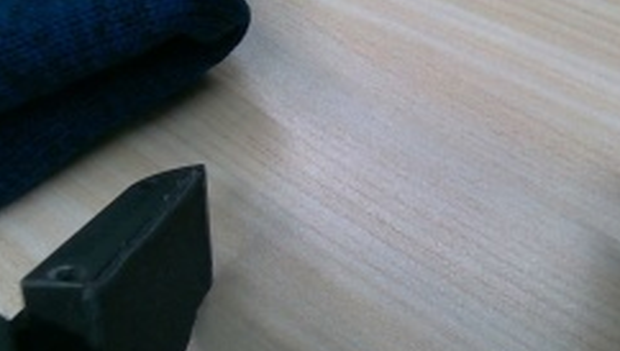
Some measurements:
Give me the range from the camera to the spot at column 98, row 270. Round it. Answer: 6 cm
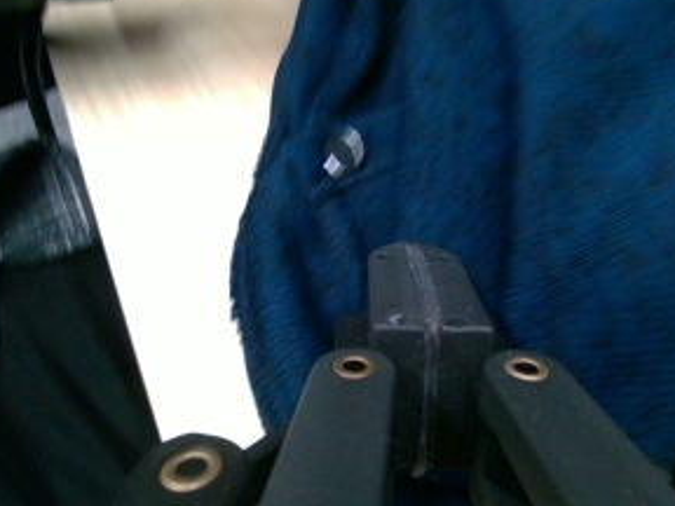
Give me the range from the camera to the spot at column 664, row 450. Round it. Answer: 9 cm
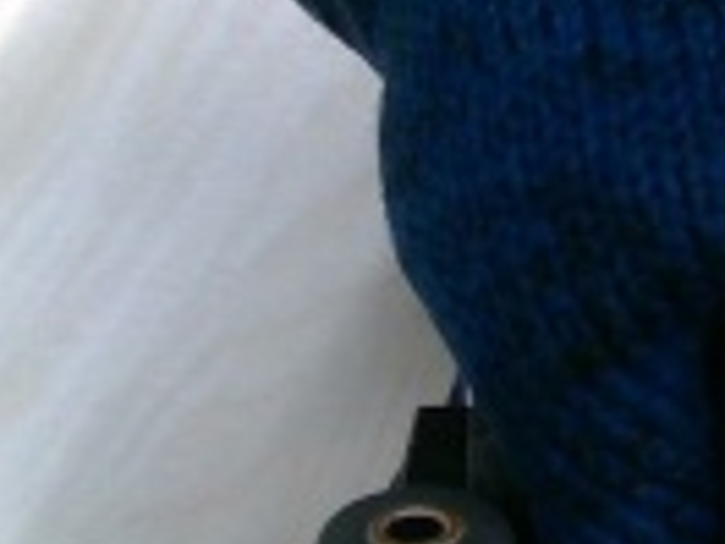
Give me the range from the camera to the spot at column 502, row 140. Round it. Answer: 7 cm
